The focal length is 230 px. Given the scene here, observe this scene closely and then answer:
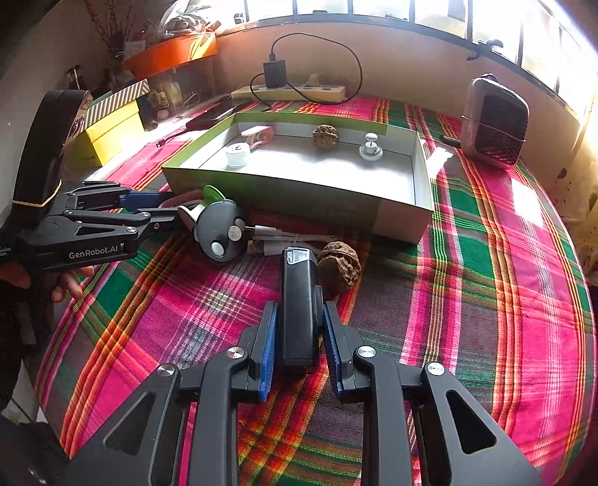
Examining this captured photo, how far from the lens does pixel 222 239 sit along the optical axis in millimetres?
151

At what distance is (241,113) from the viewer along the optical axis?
268mm

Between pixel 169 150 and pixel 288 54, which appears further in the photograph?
pixel 288 54

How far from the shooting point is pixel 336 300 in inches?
5.40

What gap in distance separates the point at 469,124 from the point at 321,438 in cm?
38.4

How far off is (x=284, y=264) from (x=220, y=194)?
0.269 ft

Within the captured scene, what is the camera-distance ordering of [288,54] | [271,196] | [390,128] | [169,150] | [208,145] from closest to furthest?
[271,196] < [390,128] < [208,145] < [169,150] < [288,54]

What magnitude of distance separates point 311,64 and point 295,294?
57.8cm

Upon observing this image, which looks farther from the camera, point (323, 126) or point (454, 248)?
point (323, 126)

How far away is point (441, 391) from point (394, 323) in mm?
75

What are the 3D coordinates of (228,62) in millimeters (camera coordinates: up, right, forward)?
(541, -198, 472)

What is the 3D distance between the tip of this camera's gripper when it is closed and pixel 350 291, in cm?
3.6

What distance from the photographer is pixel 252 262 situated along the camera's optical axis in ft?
0.519

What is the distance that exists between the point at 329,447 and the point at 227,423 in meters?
0.074

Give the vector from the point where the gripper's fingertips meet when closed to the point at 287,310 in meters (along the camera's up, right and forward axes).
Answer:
(0.009, -0.006, -0.025)

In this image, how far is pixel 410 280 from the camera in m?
0.140

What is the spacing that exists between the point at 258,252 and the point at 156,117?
0.583 metres

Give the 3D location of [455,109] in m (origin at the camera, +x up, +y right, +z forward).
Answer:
(0.334, 0.372, 0.369)

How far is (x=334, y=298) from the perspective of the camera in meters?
0.138

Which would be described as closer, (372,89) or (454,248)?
(454,248)

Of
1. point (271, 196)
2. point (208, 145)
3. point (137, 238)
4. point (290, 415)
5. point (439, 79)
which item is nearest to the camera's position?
point (290, 415)

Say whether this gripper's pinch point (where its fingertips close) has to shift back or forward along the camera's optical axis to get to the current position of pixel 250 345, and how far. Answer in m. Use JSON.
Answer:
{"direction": "back", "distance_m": 0.048}

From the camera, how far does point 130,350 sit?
0.116 meters

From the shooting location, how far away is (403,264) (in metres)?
0.148

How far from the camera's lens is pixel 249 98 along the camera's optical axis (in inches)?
16.43

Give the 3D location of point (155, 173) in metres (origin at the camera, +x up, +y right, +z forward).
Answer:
(0.104, -0.192, 0.256)

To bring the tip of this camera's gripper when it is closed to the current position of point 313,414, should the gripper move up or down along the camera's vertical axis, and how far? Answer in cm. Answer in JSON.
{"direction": "down", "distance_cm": 4.7}
